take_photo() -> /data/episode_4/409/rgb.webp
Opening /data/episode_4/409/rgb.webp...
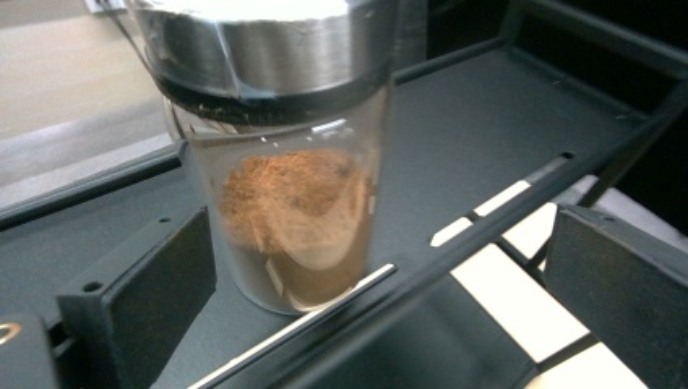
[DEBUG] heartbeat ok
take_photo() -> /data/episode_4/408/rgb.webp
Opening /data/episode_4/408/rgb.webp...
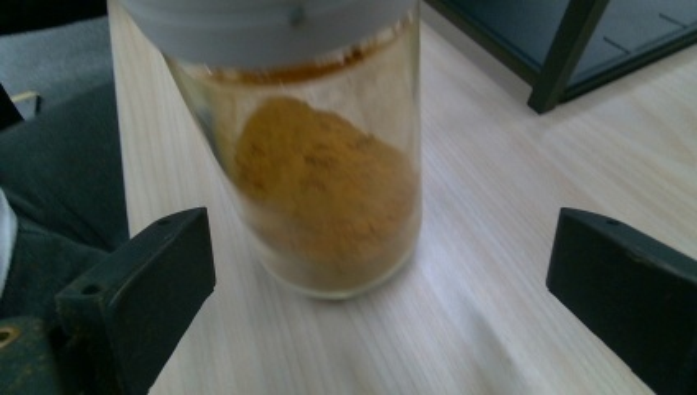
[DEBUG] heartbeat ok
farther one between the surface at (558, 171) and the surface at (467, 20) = The surface at (467, 20)
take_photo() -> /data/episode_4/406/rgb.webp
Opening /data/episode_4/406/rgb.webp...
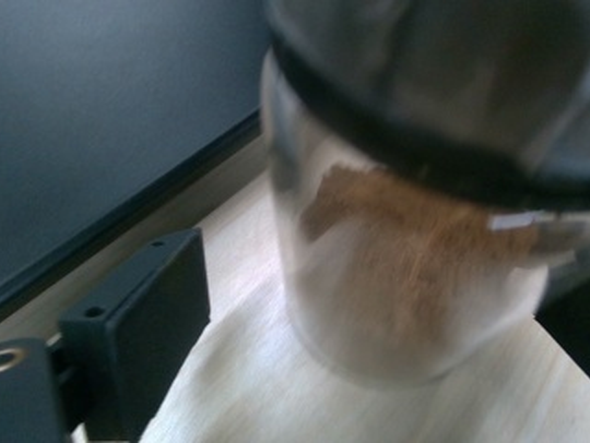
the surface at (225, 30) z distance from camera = 0.2 metres
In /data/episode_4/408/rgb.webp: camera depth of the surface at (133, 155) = 0.1 metres
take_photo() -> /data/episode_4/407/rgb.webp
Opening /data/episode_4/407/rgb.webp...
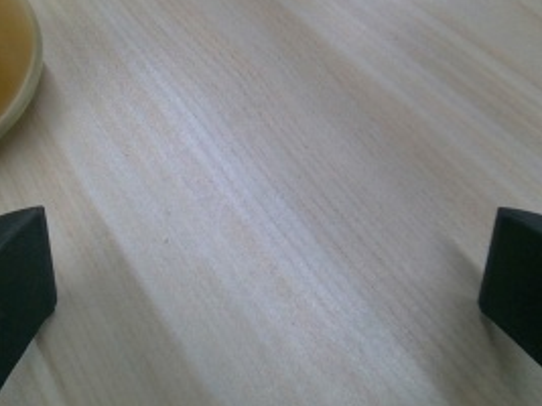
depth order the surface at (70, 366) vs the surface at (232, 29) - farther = The surface at (232, 29)
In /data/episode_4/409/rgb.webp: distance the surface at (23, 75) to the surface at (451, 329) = 1.8 metres
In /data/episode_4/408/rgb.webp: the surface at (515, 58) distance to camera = 0.1 metres
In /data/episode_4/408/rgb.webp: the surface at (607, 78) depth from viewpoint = 0.1 metres
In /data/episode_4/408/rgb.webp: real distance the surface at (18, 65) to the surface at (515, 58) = 1.9 metres
